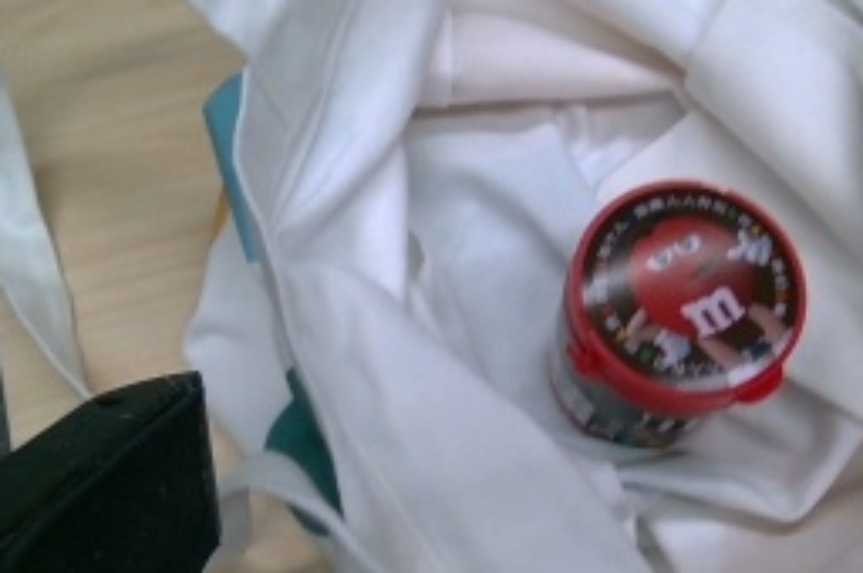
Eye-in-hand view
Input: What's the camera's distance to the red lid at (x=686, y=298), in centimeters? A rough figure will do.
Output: 19 cm
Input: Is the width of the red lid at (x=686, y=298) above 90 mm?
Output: No
